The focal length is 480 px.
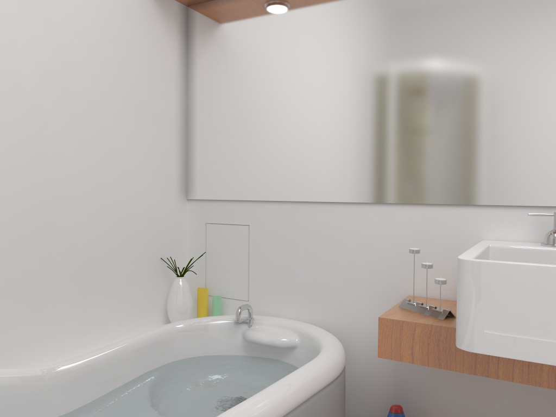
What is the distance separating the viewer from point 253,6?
2034mm

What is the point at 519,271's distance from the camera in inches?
42.5

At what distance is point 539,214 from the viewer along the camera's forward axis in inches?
57.5

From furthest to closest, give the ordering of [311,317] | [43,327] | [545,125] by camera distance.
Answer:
[311,317]
[43,327]
[545,125]

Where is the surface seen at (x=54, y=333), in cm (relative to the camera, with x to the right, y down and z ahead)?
(-77, 43, 166)

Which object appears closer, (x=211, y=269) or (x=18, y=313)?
(x=18, y=313)

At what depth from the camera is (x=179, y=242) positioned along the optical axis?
2205 mm

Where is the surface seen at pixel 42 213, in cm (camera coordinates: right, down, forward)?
(-79, 2, 160)

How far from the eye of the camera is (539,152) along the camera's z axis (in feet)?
5.01

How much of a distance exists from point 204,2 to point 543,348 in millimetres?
1888

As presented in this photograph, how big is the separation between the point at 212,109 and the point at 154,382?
117 cm

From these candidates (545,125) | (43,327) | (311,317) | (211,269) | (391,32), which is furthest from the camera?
(211,269)

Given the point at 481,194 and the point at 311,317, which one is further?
the point at 311,317

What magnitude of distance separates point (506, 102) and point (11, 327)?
5.73 ft

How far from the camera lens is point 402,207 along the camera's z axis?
69.1 inches

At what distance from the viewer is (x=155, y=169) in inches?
81.1

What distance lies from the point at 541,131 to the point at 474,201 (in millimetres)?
295

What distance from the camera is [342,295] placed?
1.88 meters

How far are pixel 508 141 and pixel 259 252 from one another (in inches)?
41.3

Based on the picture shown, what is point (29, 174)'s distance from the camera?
156 cm

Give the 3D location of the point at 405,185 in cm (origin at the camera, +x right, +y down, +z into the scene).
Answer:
(46, -8, 174)

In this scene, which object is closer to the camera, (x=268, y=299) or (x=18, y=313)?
(x=18, y=313)

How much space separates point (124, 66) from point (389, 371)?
155 cm
